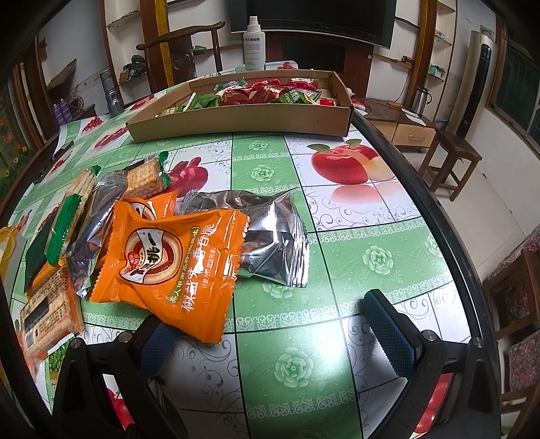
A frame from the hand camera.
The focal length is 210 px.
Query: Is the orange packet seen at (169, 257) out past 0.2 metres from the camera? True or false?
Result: false
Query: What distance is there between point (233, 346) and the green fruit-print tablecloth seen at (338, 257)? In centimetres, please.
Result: That's roughly 8.4 centimetres.
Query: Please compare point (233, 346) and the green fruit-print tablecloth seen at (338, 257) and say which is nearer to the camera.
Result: Point (233, 346) is nearer.
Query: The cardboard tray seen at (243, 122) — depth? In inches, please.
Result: It's 8.2 inches away.
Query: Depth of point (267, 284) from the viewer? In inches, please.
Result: Somewhere near 4.7 inches.
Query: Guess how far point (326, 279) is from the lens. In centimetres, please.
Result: It's roughly 12.1 centimetres from the lens.
